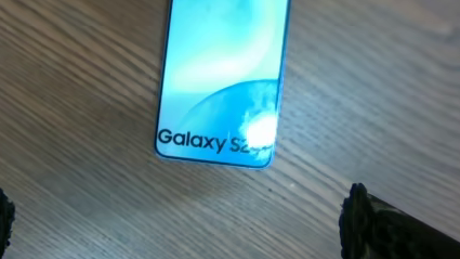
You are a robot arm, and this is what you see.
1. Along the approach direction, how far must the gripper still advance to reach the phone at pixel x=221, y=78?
Roughly 12.9 centimeters.
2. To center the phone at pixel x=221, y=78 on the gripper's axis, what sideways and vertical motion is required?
Move 2.6 centimeters right and 2.3 centimeters down.
